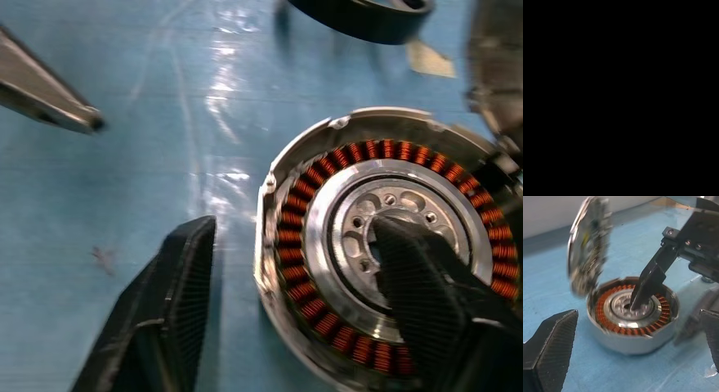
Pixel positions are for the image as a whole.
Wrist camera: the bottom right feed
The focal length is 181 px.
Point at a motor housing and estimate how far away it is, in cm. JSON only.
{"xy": [627, 345], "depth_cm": 16.0}
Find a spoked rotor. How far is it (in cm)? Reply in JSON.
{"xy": [587, 243], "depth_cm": 14.3}
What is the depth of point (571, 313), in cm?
9.6
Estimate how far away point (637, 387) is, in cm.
14.7
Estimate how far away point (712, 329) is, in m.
0.09
